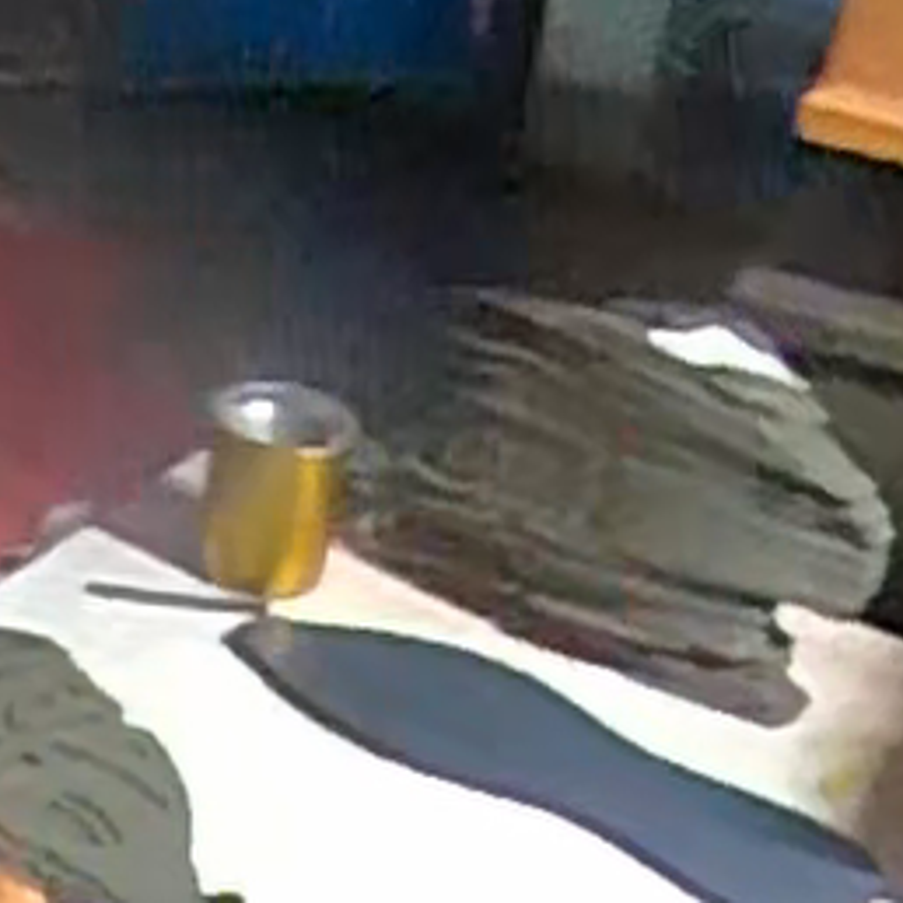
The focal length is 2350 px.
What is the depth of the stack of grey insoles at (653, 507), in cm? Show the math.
Edges: (435, 376), (877, 597)
Actual size: about 26.5 cm
Size in the image = sqrt((877 - 435)^2 + (597 - 376)^2) = 494 px
Distance from the camera = focal length * actual size / size in the image = 2350 * 26.5 / 494 = 126.1 cm
